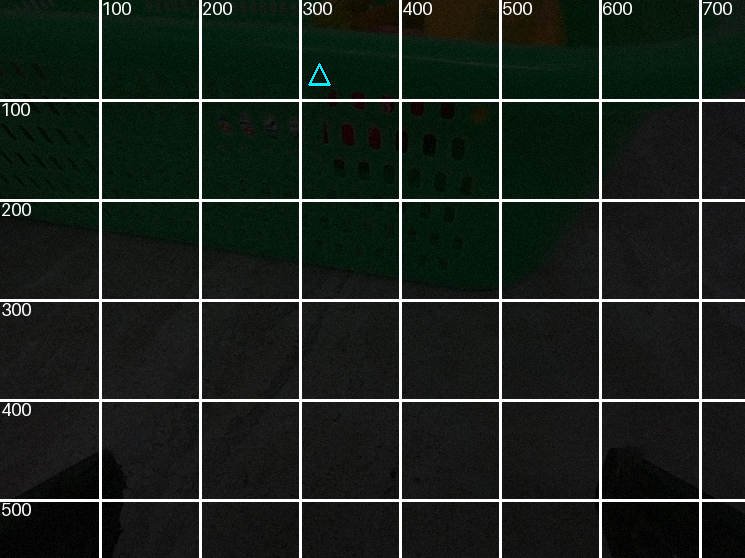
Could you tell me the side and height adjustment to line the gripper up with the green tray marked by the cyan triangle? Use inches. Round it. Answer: 0in to the left / 3in up
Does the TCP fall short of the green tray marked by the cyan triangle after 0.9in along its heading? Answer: Yes
